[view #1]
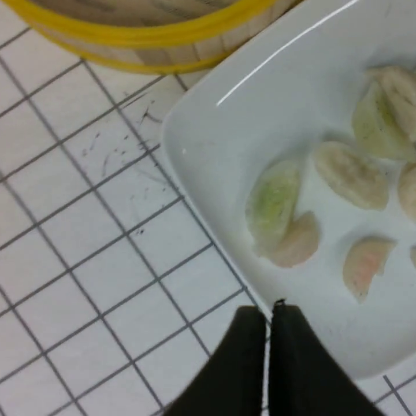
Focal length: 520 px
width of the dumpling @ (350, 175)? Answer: about 3.1 centimeters
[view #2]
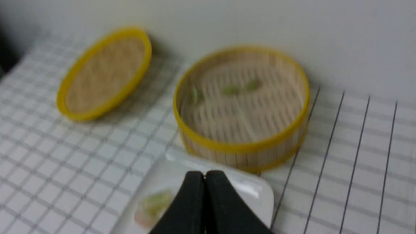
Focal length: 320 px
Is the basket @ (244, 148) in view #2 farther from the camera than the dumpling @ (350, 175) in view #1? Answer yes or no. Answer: yes
